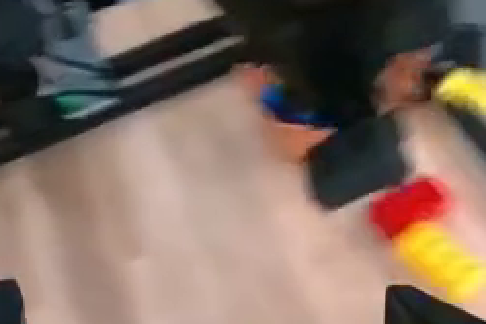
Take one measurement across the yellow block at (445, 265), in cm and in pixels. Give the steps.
Physical size: about 6.9 cm
Edges: (404, 231), (476, 291)
Size in the image = sqrt((476 - 404)^2 + (291 - 231)^2) = 94 px
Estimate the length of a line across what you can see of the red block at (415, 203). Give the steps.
Physical size: about 6.4 cm
Edges: (372, 224), (445, 190)
Size in the image = sqrt((445 - 372)^2 + (224 - 190)^2) = 81 px
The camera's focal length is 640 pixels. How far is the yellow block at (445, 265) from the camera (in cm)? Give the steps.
Depth = focal length * physical size / size in the image = 640 * 6.9 / 94 = 47.0 cm
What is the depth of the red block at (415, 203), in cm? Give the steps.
Depth = focal length * physical size / size in the image = 640 * 6.4 / 81 = 50.6 cm
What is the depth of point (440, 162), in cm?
55.8
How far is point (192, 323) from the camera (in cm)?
51.5
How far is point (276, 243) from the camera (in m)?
0.543
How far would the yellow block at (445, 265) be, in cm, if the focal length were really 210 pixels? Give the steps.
Depth = focal length * physical size / size in the image = 210 * 6.9 / 94 = 15.4 cm
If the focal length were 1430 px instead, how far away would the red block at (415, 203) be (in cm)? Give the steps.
Depth = focal length * physical size / size in the image = 1430 * 6.4 / 81 = 113.0 cm
